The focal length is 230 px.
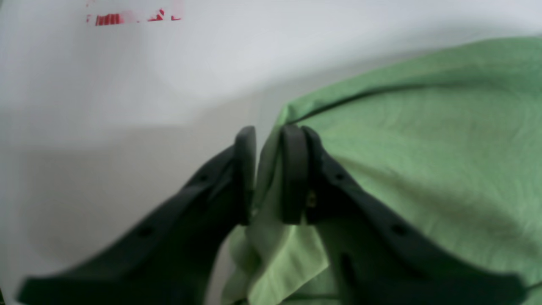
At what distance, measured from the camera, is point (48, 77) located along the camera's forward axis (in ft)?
0.626

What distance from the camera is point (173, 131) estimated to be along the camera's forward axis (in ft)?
0.564

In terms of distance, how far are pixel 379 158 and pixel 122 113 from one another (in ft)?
0.626

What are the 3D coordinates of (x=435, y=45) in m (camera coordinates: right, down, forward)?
(0.099, -0.068, 0.140)

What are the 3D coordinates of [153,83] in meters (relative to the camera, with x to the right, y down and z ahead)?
(-0.093, -0.055, 0.176)

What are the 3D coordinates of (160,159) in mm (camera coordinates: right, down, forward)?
(-87, 3, 173)

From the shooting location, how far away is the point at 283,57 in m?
0.159

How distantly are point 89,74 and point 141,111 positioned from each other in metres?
0.058

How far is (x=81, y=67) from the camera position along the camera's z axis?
18.6 cm

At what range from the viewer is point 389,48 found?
0.477 ft

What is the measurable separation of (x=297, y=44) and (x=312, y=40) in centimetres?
1.1

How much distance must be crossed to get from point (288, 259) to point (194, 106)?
12.4cm

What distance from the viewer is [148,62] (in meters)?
0.177

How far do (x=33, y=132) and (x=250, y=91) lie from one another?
19.4 cm

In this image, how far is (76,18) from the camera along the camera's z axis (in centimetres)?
18.6

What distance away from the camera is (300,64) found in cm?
15.6

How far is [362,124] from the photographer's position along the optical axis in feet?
0.461

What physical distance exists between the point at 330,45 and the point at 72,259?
10.12 inches
